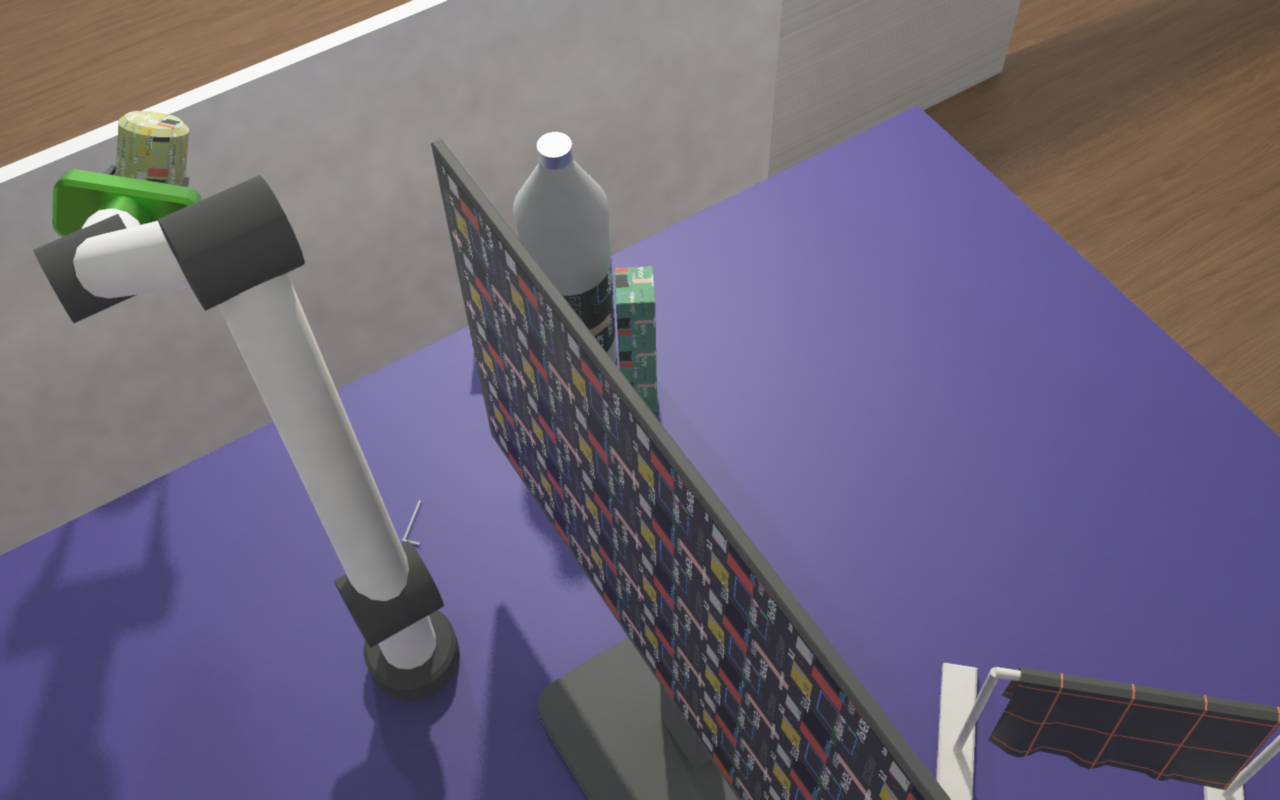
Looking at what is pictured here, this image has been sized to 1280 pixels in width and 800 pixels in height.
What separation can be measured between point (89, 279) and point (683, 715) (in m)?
0.565

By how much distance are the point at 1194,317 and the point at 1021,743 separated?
65.57 inches

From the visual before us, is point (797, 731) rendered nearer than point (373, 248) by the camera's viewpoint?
Yes

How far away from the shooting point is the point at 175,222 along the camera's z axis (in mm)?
821

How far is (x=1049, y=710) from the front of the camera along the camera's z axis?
103.5cm

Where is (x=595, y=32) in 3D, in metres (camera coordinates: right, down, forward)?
(-0.056, -0.459, 1.659)

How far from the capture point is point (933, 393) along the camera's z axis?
1385mm

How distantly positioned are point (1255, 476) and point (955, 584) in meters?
0.333

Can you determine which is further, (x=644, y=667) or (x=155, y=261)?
(x=644, y=667)

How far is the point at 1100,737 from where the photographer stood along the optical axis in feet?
3.458

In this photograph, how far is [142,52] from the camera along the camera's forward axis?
9.844 feet

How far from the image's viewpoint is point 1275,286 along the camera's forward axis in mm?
2551

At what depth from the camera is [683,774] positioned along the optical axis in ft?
3.776

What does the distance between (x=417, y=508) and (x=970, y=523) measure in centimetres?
54.4

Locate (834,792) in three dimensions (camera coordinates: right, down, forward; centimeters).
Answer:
(11.5, 23.1, 78.3)

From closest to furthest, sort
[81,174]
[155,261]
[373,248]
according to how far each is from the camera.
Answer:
[155,261] < [81,174] < [373,248]

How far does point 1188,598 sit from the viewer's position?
1.246 metres
